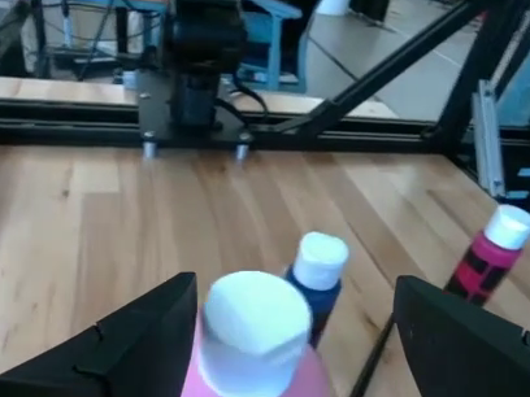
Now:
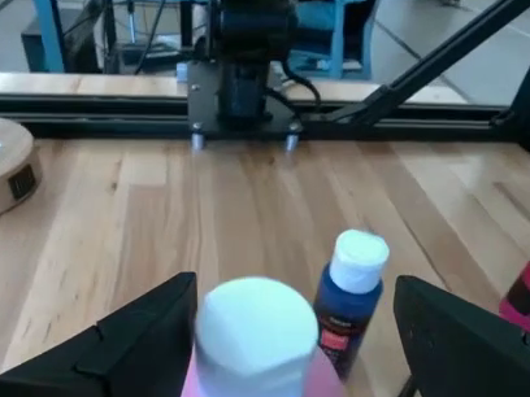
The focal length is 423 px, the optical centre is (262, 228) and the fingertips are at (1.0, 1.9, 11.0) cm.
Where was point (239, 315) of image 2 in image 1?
[244, 303]
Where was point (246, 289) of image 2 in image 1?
[247, 281]
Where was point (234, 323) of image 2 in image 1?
[241, 310]
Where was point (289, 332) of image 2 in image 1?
[287, 317]
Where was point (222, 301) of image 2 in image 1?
[229, 291]
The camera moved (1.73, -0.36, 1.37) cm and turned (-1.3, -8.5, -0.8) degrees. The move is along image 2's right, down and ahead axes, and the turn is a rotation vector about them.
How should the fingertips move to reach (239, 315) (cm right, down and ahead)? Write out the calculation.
Same point in image 1: (244, 303)
Lens distortion: small
Without the rotation = (244, 303) rotated by (1.3, 8.5, 0.8) degrees = (306, 294)
Parallax in x = 306 - 239 = 67 px
Pixels from centre = 306 - 262 = 44 px
Depth = (focal length · move right - pixels from centre · move ahead) / parallax = (423 · 1.73 - 44 · 1.37) / 67 = (731.79 - 60.28) / 67 = 671.51 / 67 = 10.0 cm
Right of the camera = (x - centre x) · depth / focal length = (239 - 262) · 10.0 / 423 = -0.5 cm
Down from the camera = (y - centre y) · depth / focal length = (315 - 228) · 10.0 / 423 = 2.1 cm
Offset = (right, down, depth) - fingertips = (-0.5, 2.1, 10.0) - (1.0, 1.9, 11.0) = (-1.5, 0.2, -1.0) cm
Between the fingers? yes
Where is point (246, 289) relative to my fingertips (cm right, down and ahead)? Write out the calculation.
Same point in image 1: (247, 281)
Lens distortion: small
Without the rotation = (247, 281) rotated by (1.3, 8.5, 0.8) degrees = (309, 272)
Parallax in x = 309 - 246 = 63 px
Pixels from centre = 309 - 262 = 47 px
Depth = (focal length · move right - pixels from centre · move ahead) / parallax = (423 · 1.73 - 47 · 1.37) / 63 = (731.79 - 64.39) / 63 = 667.4 / 63 = 10.6 cm
Right of the camera = (x - centre x) · depth / focal length = (246 - 262) · 10.6 / 423 = -0.4 cm
Down from the camera = (y - centre y) · depth / focal length = (289 - 228) · 10.6 / 423 = 1.5 cm
Offset = (right, down, depth) - fingertips = (-0.4, 1.5, 10.6) - (1.0, 1.9, 11.0) = (-1.4, -0.4, -0.4) cm
Between the fingers? yes
